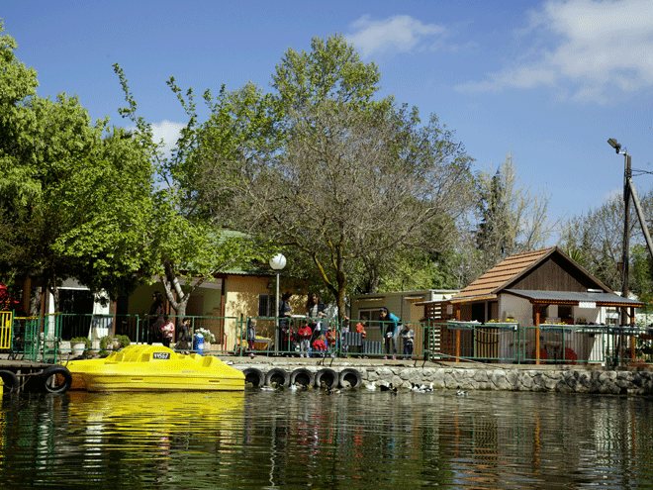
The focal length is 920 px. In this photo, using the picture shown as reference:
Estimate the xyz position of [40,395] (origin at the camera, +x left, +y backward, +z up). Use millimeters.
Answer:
(6682, -21531, -3508)

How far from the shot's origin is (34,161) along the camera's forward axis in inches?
1435

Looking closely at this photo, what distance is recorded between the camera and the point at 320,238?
3553 centimetres

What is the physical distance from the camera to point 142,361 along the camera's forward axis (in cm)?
2280

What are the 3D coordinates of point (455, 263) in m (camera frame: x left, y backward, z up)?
(-7.76, -55.44, -1.13)

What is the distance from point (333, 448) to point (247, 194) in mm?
24469

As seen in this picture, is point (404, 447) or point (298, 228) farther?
point (298, 228)

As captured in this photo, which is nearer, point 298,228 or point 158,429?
point 158,429

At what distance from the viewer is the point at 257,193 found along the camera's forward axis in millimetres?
35906

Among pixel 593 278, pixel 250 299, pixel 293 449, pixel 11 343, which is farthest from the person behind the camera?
pixel 250 299

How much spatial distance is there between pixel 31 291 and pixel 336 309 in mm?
12734

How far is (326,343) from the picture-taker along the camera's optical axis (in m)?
29.3

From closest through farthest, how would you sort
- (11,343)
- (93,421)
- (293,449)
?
(293,449) → (93,421) → (11,343)

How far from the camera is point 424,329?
29.6 m

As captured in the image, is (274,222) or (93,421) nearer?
(93,421)

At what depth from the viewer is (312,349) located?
28469mm

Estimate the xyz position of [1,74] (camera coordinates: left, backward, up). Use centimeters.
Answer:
(1237, -3513, 648)

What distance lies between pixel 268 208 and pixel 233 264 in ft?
8.42

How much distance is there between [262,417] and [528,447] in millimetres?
5437

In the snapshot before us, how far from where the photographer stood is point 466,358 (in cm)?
2945

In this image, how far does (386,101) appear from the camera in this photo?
51.4 meters

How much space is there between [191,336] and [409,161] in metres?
21.8

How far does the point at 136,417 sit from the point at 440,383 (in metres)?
13.4
